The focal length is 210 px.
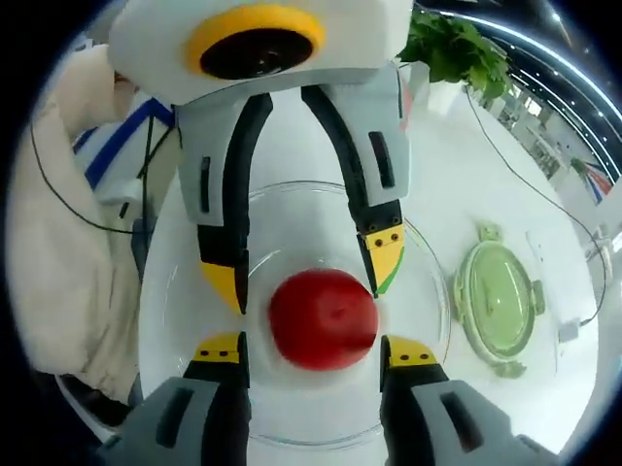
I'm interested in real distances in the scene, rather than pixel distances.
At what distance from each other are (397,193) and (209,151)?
9.0 cm

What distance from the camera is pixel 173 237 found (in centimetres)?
17.7

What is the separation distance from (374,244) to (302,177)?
156 mm

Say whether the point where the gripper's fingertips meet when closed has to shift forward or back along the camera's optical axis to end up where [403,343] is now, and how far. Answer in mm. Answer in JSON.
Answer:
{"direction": "back", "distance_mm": 37}

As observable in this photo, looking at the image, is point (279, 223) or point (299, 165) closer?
point (279, 223)

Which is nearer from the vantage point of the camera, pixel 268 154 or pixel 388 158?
pixel 388 158

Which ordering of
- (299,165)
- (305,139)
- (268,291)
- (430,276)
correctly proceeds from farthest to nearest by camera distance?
(305,139), (299,165), (430,276), (268,291)

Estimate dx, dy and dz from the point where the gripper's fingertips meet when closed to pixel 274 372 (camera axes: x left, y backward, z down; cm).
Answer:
(4.9, -0.3, 4.6)

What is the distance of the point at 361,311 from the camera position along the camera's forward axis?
0.114 m

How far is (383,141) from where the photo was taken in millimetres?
81

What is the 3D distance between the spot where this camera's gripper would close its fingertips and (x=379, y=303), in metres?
0.055

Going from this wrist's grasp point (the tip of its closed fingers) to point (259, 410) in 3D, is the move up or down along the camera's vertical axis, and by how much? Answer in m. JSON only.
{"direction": "down", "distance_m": 0.076}

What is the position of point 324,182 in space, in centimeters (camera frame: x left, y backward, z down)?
(0.0, -23.0, -6.7)

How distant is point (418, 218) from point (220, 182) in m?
0.208

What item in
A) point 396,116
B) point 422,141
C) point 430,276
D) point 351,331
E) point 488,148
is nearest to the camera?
point 396,116

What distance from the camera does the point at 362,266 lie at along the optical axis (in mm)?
184

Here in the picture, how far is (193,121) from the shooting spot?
66 millimetres

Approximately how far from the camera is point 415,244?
20.2 centimetres

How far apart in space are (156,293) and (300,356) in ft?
0.505

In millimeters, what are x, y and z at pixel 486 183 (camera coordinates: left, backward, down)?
(-309, -290, -109)

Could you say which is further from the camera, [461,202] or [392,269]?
[461,202]

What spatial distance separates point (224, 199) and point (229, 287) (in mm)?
55

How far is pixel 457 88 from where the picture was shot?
0.340 m

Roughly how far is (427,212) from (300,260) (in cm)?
16.2

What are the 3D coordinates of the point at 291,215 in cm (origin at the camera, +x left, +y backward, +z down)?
(3.3, -20.4, -2.5)

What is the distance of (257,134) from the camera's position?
9.2 centimetres

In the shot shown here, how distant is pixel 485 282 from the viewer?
0.586 ft
